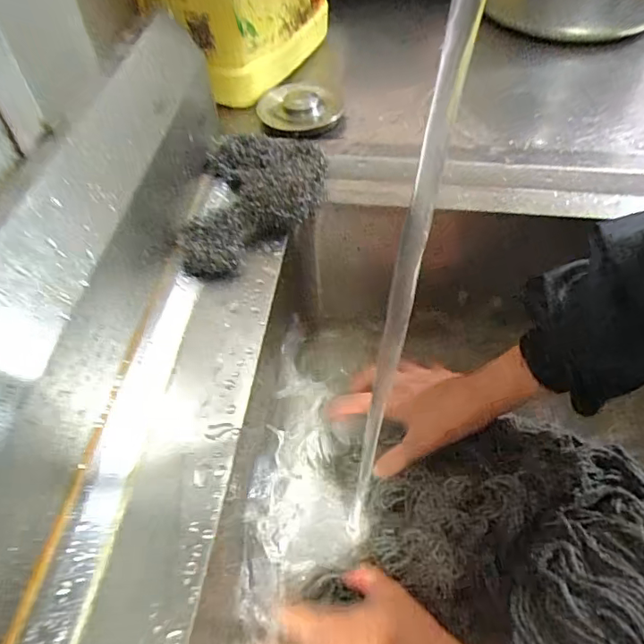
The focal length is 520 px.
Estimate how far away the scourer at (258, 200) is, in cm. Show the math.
Edge pixels: (184, 271), (321, 149)
True span ≈ 14.9 cm
Apparent span = √((321 − 184)² + (271 − 149)²) = 183 px
Distance = focal length × true span ÷ apparent span = 520 × 14.9 ÷ 183 = 42.3 cm
